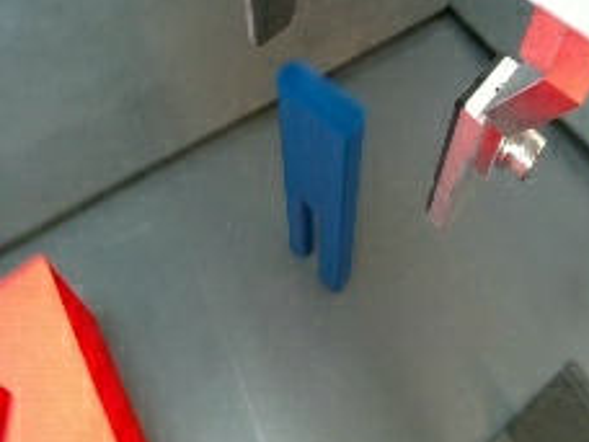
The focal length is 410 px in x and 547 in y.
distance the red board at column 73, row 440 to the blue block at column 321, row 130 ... 0.128 meters
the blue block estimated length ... 0.098 meters
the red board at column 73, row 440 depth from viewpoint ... 0.150 meters
